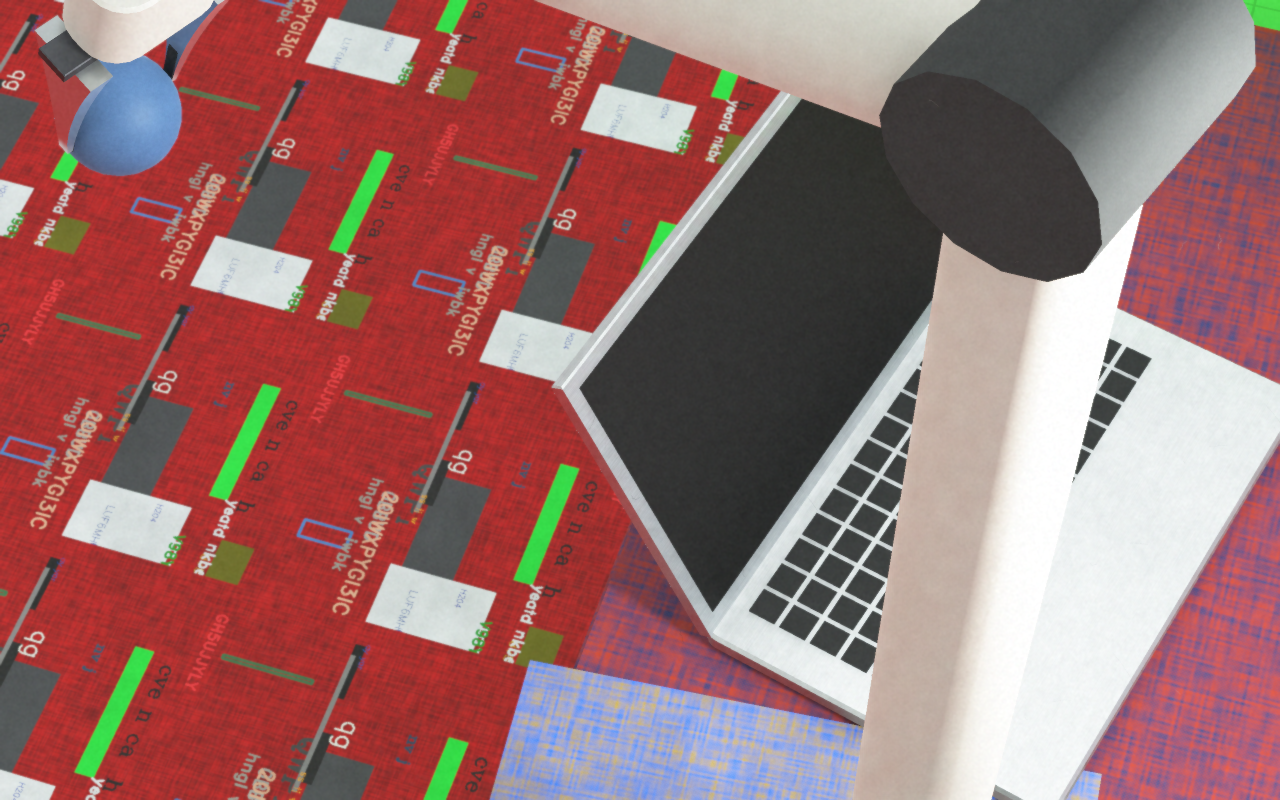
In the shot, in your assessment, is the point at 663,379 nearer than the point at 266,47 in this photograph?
Yes

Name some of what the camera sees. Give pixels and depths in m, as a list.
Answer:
- ball [130, 120]: 1.274 m

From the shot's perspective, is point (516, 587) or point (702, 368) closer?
point (702, 368)

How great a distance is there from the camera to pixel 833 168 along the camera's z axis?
157.8 centimetres

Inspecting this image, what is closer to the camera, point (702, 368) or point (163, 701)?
point (702, 368)

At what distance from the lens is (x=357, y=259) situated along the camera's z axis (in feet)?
8.883

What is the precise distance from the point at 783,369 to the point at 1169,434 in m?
0.228

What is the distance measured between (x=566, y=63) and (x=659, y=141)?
0.136 m

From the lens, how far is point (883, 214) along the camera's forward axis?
1.617 meters

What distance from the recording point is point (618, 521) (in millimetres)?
2540

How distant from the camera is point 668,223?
272.6cm

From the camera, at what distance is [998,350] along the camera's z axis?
913 millimetres

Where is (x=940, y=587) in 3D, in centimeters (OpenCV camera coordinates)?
(10.9, 6.8, 104.5)

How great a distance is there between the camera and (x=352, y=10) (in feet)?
9.460

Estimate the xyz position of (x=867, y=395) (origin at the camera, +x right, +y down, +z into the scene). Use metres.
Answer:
(0.129, -0.003, 1.628)

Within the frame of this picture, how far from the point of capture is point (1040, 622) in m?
1.551

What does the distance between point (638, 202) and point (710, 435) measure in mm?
1231

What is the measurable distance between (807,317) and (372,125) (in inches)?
50.81
